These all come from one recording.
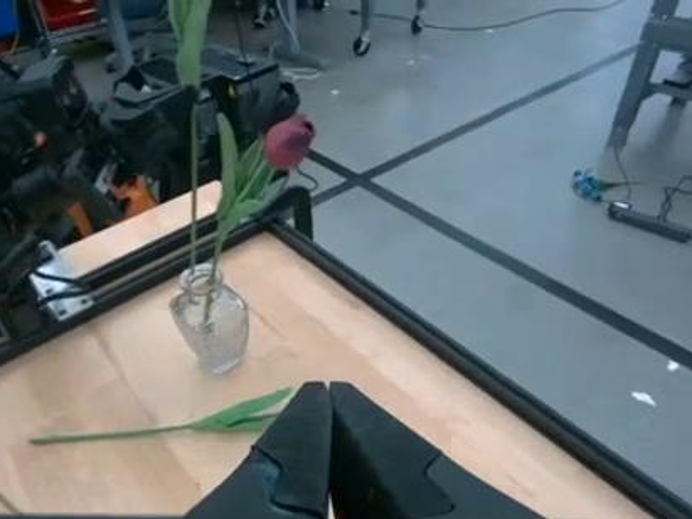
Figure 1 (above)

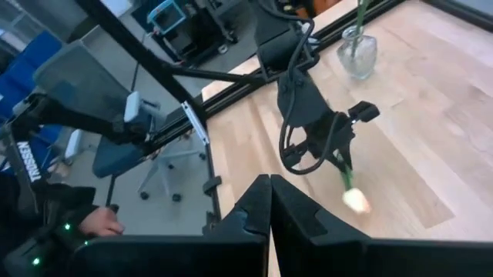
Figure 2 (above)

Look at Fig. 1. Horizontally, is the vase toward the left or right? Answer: left
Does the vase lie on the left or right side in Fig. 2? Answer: right
